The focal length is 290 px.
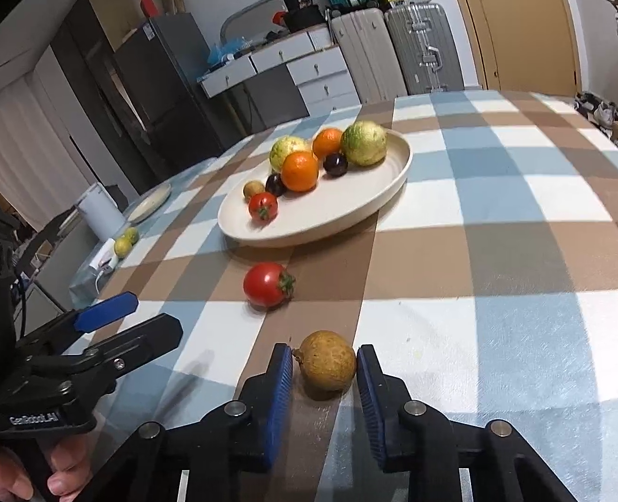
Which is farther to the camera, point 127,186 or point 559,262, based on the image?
point 127,186

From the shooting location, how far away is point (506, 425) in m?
0.055

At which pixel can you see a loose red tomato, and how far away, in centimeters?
(267,284), 17.8 centimeters

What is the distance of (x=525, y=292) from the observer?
124mm

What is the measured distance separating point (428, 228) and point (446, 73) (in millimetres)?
1640

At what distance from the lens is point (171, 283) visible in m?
0.278

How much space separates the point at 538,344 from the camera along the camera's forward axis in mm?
101

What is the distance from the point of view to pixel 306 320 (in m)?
0.172

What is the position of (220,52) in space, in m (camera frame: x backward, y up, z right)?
(-1.670, 1.467, -0.649)

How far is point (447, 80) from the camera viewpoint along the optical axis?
1307 millimetres

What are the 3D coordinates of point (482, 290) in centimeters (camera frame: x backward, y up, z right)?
(-13.7, -2.0, 9.5)

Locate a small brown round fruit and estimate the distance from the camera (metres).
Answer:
(327, 359), 0.114 metres

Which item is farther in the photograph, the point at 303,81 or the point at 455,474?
the point at 303,81

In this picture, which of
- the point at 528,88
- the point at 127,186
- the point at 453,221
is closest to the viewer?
the point at 453,221

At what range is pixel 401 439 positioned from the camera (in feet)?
0.202

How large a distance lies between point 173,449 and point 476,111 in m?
0.465

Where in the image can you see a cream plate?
(371, 194)

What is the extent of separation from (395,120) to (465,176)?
206 millimetres

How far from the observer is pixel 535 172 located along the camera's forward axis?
0.626ft
